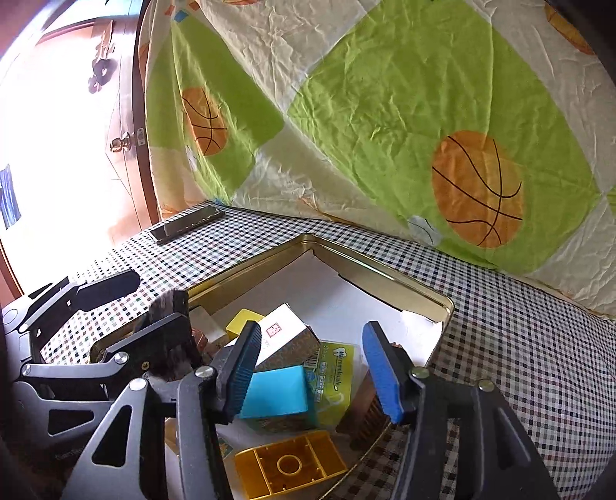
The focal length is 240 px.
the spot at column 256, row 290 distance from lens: 260 mm
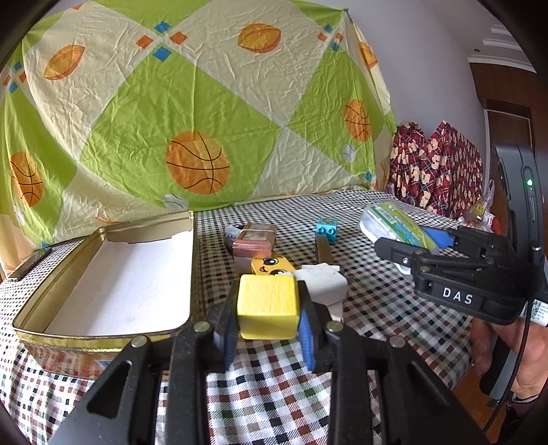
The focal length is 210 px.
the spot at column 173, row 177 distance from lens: 443 mm
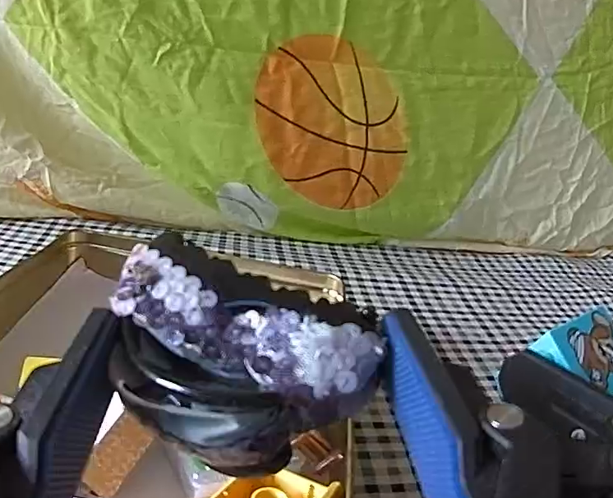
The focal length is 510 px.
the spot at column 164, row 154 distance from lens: 437 mm
